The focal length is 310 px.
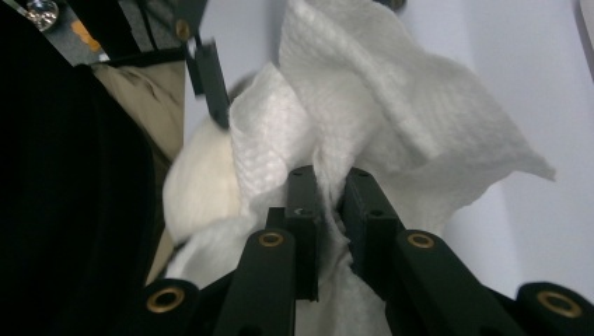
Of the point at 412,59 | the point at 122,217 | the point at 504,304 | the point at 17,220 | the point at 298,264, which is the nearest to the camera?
the point at 504,304

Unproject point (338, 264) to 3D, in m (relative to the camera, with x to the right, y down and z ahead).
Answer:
(0.012, 0.027, 0.086)

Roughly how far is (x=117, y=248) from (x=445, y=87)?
1.071ft

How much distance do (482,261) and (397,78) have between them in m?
0.165

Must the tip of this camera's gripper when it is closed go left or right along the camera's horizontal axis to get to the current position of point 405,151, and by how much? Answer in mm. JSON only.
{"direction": "right", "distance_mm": 32}

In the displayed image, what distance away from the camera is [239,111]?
12.0 centimetres

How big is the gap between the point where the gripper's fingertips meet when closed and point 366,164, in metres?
0.026

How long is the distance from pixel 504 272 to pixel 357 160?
6.08 inches

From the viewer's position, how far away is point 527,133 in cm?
22.6

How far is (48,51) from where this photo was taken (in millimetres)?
302

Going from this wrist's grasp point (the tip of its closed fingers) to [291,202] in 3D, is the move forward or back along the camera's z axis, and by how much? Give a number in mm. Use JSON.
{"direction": "back", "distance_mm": 29}

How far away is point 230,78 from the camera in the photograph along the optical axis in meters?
0.254

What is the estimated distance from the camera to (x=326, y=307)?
0.083 metres

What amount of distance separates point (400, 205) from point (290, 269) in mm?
70

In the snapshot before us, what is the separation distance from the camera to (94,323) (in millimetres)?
296

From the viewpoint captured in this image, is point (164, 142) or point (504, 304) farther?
point (164, 142)

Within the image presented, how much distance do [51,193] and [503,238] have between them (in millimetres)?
359

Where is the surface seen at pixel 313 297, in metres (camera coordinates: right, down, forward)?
(0.004, 0.034, 0.080)

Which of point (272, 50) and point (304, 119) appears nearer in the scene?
point (304, 119)

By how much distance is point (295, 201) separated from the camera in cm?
8.4

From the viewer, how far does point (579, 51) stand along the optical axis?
24.0cm

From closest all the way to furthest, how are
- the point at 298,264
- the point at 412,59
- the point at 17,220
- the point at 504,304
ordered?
1. the point at 504,304
2. the point at 298,264
3. the point at 412,59
4. the point at 17,220

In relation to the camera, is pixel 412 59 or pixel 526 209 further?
pixel 526 209

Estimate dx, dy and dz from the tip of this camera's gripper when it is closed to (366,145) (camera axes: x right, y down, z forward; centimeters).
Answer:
(1.9, -1.6, 0.9)

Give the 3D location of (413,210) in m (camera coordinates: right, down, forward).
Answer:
(0.045, 0.016, 0.116)

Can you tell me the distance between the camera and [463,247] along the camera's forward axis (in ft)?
0.684

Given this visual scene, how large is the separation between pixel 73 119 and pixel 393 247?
33.2cm
